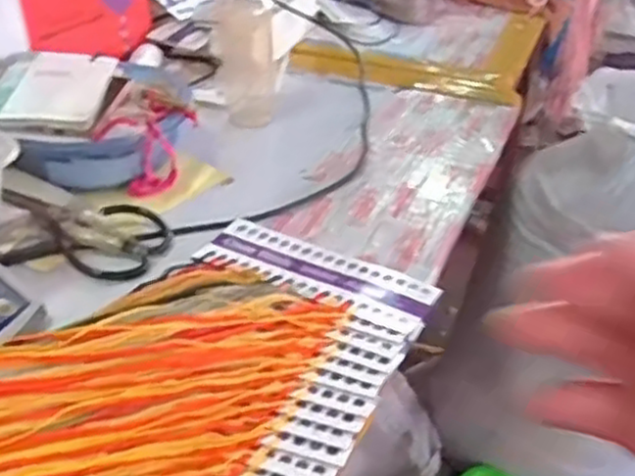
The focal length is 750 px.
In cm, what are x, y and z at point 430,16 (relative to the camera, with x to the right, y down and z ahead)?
(19.8, -38.8, 131.3)

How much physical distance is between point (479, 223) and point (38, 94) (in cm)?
123.0

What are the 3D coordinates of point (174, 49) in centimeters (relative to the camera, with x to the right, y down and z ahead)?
(-21.6, -28.6, 114.6)

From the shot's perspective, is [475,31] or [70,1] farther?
[475,31]

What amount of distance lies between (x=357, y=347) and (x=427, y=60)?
0.67 m

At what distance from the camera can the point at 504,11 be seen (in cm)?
135.9

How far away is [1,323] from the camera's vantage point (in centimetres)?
65.9

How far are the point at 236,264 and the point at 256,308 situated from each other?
0.09 m

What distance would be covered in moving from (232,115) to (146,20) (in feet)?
0.75

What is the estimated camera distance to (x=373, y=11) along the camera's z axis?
1.36 m

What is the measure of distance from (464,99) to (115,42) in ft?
1.70

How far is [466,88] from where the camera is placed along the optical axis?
1.12 metres

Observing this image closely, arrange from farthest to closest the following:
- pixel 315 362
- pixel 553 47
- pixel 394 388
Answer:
pixel 553 47 > pixel 394 388 > pixel 315 362

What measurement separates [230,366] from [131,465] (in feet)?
0.39

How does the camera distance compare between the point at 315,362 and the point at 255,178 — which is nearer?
the point at 315,362

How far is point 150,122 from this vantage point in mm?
808

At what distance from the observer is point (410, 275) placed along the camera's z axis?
2.473ft

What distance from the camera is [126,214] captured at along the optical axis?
804mm

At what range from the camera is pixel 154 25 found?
3.685 feet

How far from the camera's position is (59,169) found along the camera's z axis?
0.83 m

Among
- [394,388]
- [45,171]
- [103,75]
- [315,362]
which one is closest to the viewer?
[315,362]

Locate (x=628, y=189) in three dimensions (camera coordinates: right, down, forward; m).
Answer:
(0.389, -0.061, 0.933)

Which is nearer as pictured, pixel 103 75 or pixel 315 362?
pixel 315 362
